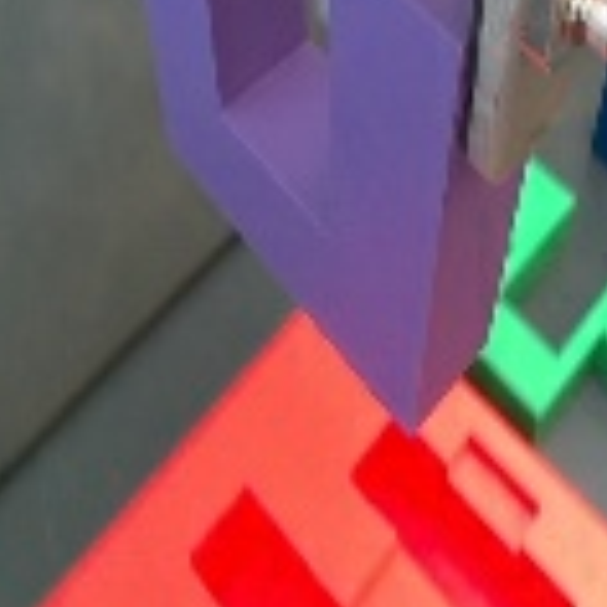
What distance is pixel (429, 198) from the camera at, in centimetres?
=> 15.7 centimetres
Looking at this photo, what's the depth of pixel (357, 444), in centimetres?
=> 37.7 centimetres
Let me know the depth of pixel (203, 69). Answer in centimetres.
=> 21.4 centimetres
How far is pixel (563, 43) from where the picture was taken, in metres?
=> 0.119 metres
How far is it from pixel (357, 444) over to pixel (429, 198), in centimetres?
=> 22.9 centimetres
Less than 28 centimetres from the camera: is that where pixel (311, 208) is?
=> Yes
